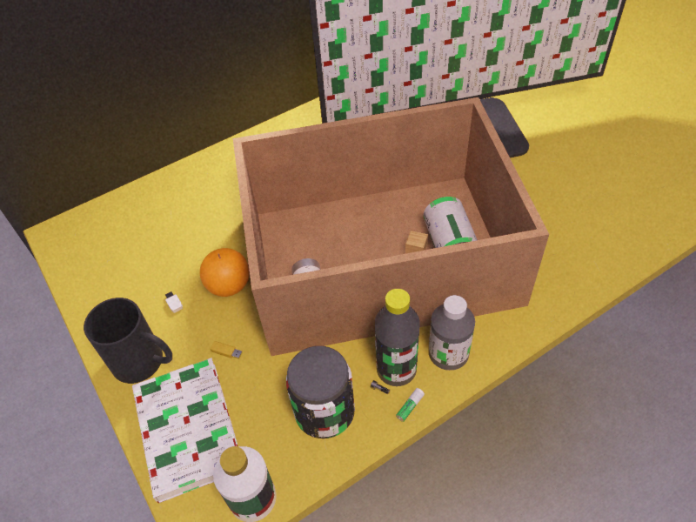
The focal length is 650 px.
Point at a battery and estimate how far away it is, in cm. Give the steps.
Pixel: (410, 404)
Endpoints: (398, 419), (420, 390)
Size in the image = √((420 - 398)² + (419 - 390)²) = 36 px
Real size ≈ 5.2 cm
Distance = focal length · real size / size in the image = 650 · 5.2 / 36 = 93.9 cm
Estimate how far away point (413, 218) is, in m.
1.112
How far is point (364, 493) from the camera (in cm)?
167.0
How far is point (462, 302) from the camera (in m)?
0.855
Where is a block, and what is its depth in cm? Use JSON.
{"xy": [416, 242], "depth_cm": 104.1}
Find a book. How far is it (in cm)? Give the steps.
Pixel: (183, 428)
Endpoints: (143, 442), (229, 417)
Size in the image = √((229 - 143)² + (442 - 417)²) = 90 px
Real size ≈ 11.8 cm
Distance = focal length · real size / size in the image = 650 · 11.8 / 90 = 85.2 cm
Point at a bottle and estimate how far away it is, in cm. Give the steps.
Pixel: (451, 334)
Endpoints: (430, 330), (472, 335)
Size in the image = √((472 - 430)² + (335 - 330)²) = 42 px
Real size ≈ 5.7 cm
Distance = focal length · real size / size in the image = 650 · 5.7 / 42 = 88.2 cm
